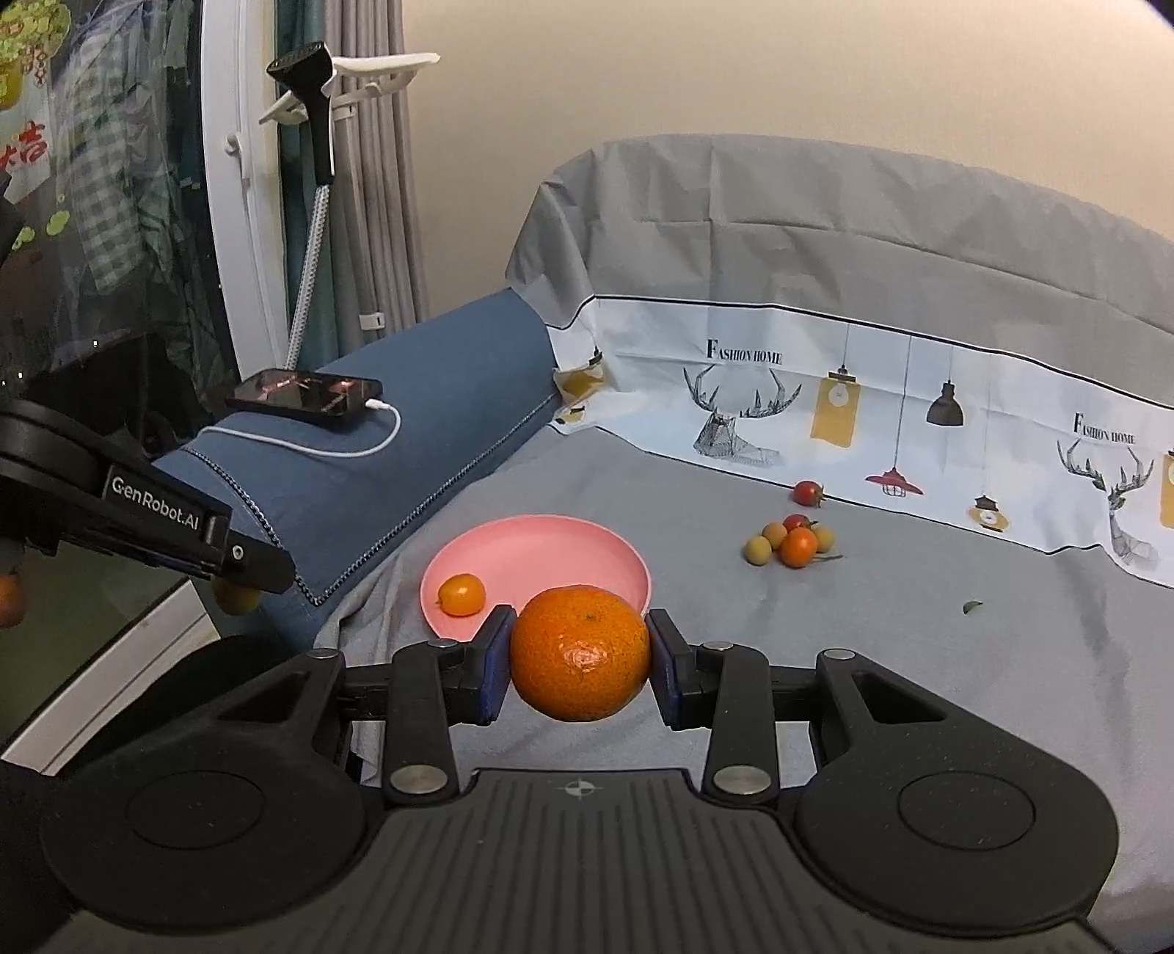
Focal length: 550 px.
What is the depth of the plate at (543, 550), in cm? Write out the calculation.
Physical size ≈ 20.1 cm
Edge pixels: (420, 589), (639, 553)
Size in pixels = √((639 - 420)² + (589 - 553)²) = 222 px
Distance = focal length × physical size / size in pixels = 550 × 20.1 / 222 = 49.8 cm
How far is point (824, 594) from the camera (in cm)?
48.1
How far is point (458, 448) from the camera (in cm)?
60.3
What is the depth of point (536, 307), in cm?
81.1
